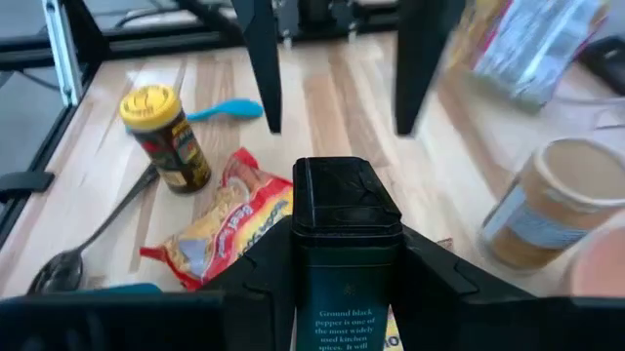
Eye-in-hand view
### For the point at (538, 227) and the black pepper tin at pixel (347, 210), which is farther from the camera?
point at (538, 227)

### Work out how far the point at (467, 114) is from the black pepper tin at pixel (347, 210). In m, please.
0.375

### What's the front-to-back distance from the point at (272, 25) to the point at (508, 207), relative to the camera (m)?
0.128

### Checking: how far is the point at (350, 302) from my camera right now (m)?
0.087

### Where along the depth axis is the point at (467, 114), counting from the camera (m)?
0.403

